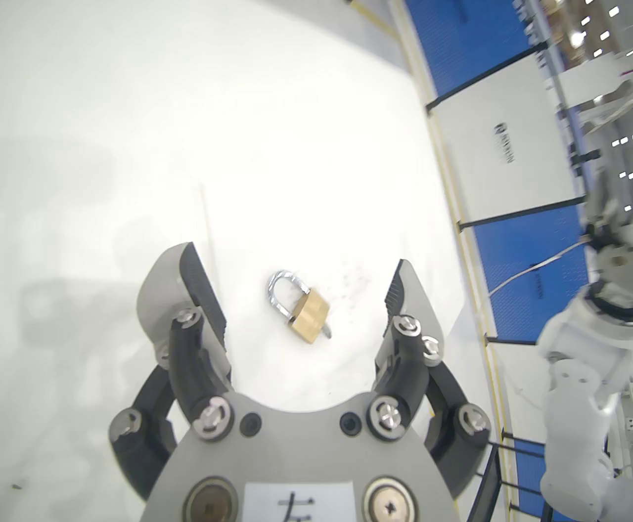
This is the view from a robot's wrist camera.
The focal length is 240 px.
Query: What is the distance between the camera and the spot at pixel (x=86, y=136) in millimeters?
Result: 141 mm.
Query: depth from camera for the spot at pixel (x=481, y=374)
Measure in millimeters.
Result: 2750 mm.
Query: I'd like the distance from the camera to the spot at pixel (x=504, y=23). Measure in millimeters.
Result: 1934 mm.
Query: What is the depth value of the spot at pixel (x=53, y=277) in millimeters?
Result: 125 mm.
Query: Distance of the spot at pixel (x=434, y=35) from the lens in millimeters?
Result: 2337 mm.
